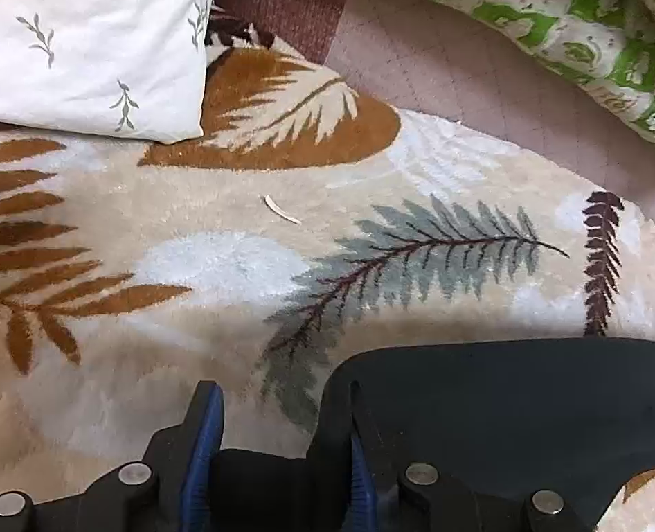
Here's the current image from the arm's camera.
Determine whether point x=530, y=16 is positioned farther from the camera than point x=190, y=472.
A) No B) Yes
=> B
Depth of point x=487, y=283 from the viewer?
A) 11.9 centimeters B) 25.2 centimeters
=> B
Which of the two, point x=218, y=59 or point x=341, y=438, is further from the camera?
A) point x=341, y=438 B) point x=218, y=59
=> B
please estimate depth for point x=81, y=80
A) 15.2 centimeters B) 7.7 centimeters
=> A
